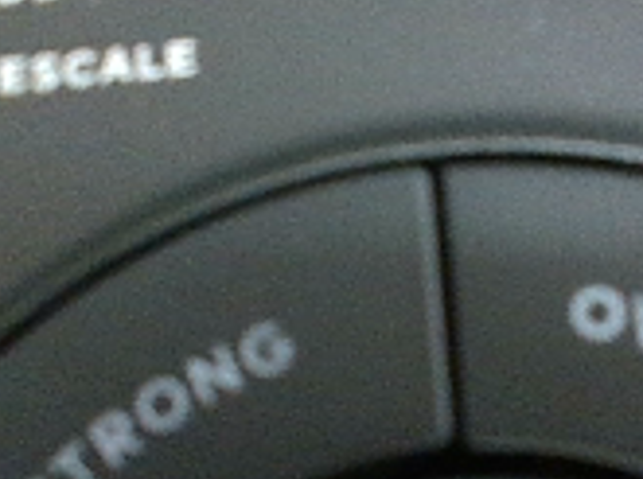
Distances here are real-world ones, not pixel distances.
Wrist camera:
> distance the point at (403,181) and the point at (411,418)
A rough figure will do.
My estimate is 1 centimeter.
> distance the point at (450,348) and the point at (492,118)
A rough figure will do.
My estimate is 1 centimeter.
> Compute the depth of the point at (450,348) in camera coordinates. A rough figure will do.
Roughly 5 centimeters from the viewpoint.
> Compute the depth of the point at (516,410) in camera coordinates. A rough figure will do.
5 centimeters.
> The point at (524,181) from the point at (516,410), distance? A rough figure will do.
Roughly 1 centimeter in a straight line.
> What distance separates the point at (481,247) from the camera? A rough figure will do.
That's 5 centimeters.
